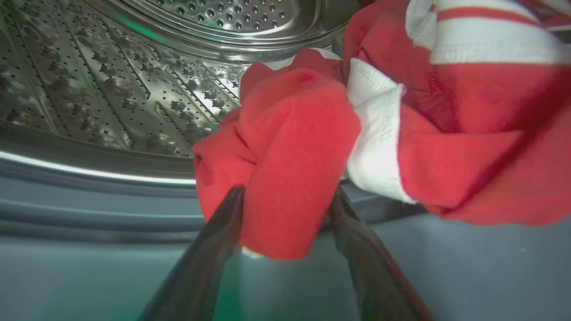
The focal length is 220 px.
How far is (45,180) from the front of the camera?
0.108 metres

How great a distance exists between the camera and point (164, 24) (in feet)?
0.978

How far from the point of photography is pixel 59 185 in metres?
0.111

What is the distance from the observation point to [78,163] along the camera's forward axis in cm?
11.7
